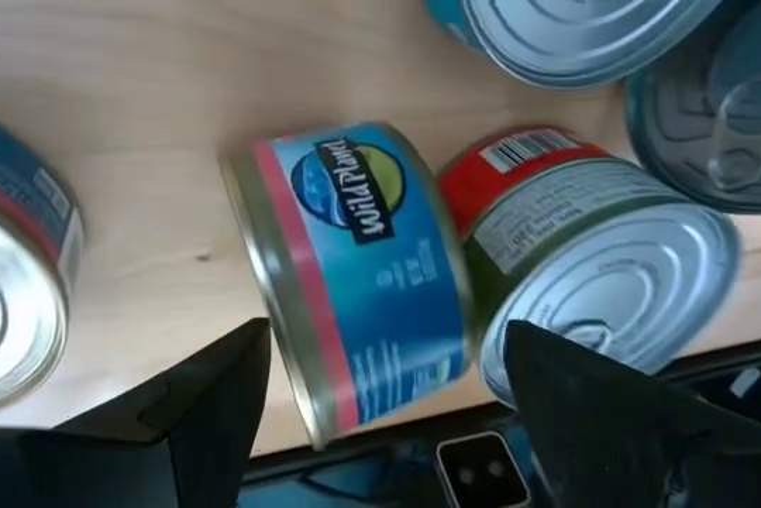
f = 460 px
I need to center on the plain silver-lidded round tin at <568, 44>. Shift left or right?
right
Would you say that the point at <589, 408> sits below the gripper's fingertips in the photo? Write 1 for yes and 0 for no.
1
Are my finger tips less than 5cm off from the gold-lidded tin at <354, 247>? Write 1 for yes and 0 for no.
1
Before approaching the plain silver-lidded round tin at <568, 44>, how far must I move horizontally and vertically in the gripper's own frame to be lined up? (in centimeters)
5.3 right / 6.8 up
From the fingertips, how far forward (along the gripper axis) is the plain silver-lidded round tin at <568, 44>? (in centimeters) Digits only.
3.8
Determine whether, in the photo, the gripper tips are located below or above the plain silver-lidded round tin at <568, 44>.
below
